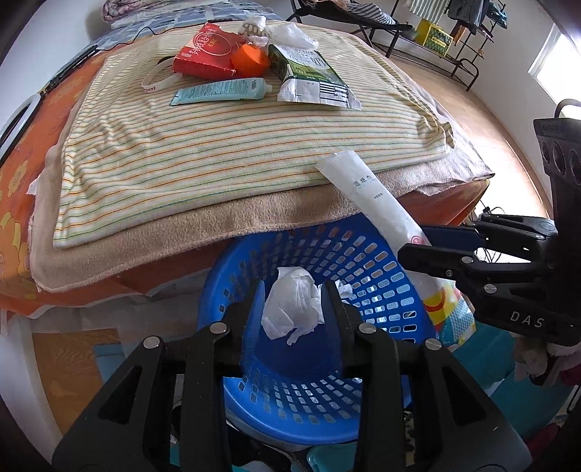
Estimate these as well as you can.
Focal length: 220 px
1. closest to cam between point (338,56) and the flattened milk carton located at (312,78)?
flattened milk carton located at (312,78)
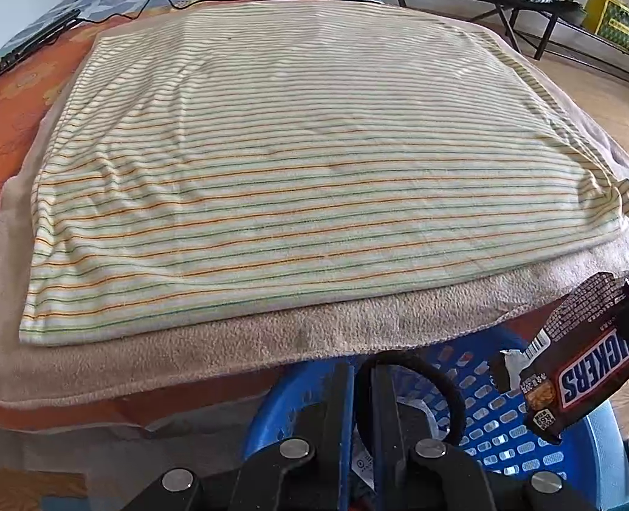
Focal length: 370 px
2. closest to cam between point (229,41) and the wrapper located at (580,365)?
wrapper located at (580,365)
